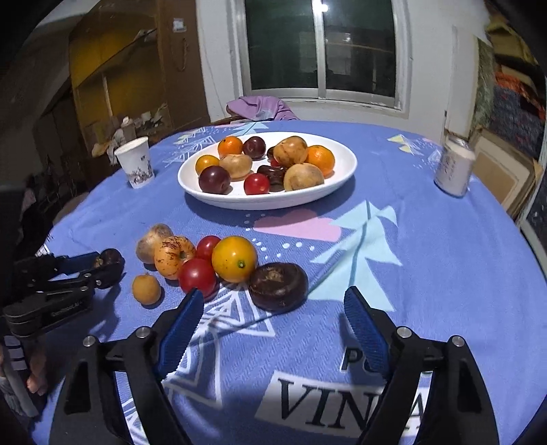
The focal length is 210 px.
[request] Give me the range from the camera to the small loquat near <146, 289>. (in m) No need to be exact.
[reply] 0.15 metres.
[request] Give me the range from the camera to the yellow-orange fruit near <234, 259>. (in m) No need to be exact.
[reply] 0.15 metres.
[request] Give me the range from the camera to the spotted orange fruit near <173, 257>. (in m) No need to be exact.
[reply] 0.16 metres.
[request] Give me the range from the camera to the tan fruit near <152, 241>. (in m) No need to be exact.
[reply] 0.17 metres.
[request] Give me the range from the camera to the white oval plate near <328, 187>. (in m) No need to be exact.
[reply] 0.21 metres.
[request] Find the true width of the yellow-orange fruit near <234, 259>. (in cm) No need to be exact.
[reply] 4 centimetres.
